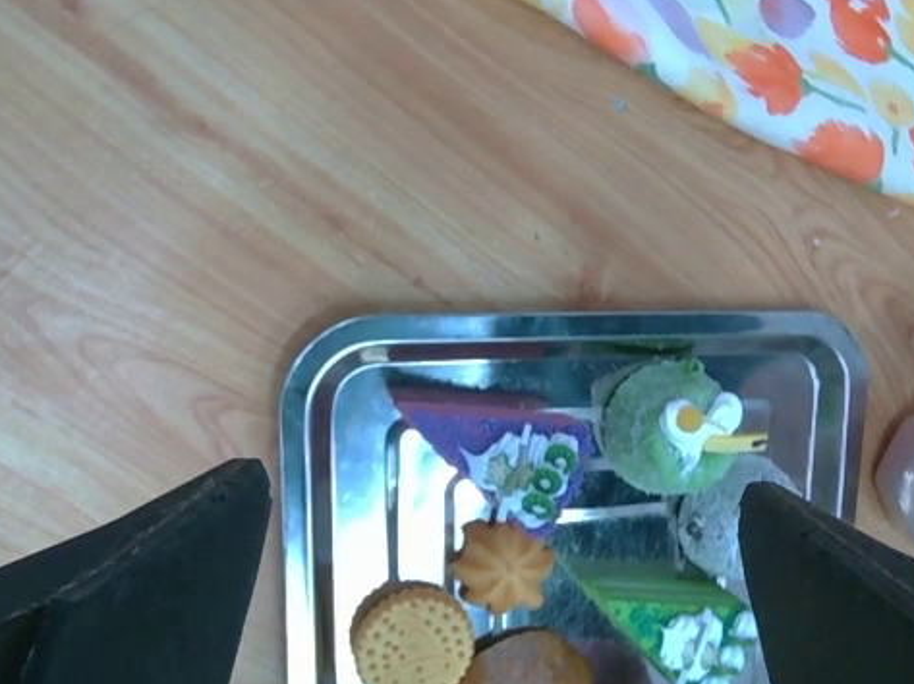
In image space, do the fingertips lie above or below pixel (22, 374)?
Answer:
In the image, the fingertips are below pixel (22, 374).
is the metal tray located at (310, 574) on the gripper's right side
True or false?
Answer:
false
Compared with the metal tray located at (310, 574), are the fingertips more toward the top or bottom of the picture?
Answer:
The fingertips are closer to the top edge than the metal tray located at (310, 574).
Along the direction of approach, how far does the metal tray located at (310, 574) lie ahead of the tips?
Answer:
The remaining forward travel before the fingers are even with the metal tray located at (310, 574) is 6.7 cm.
